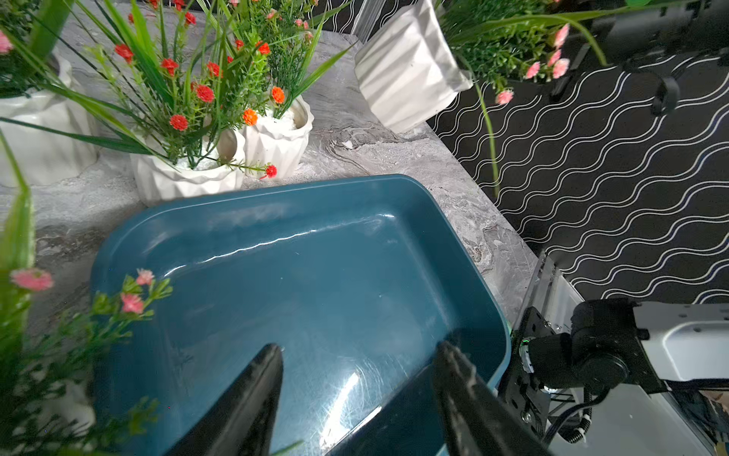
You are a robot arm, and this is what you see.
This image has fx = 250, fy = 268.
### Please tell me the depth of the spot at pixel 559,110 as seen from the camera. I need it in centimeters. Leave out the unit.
50.7

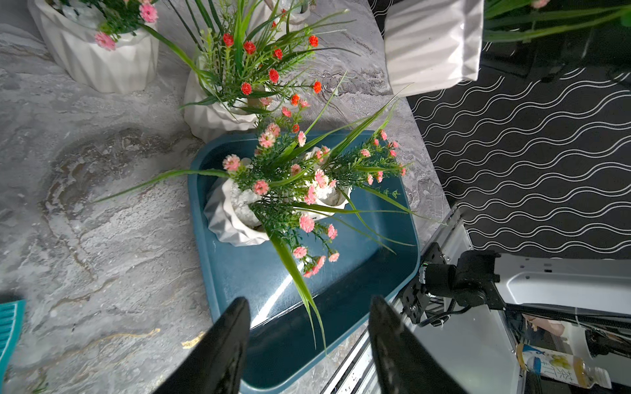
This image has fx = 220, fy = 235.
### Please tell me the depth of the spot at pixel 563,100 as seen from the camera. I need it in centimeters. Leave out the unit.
46.5

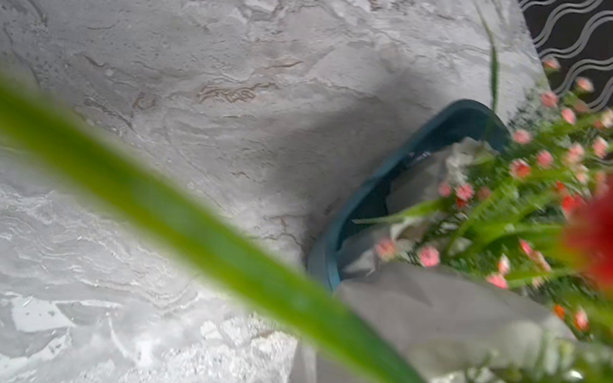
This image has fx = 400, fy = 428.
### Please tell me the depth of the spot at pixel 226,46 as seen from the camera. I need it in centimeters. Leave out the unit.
36.9

